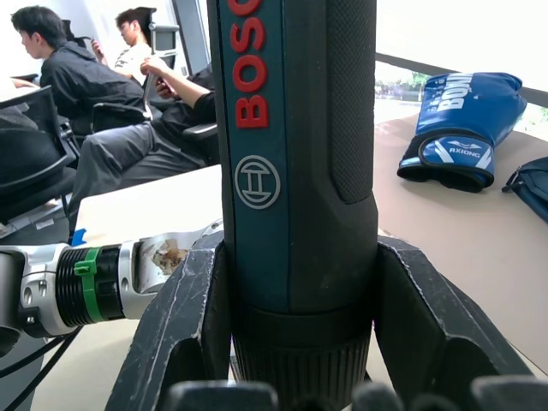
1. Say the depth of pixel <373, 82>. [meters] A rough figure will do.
Approximately 0.07 m.
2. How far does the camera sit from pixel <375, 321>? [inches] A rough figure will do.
Approximately 3 in.
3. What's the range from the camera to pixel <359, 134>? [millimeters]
Approximately 68 mm.
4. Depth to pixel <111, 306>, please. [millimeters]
Approximately 232 mm.
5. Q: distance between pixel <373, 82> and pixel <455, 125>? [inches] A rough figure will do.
Approximately 21 in.
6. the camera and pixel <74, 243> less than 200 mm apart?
Nope.
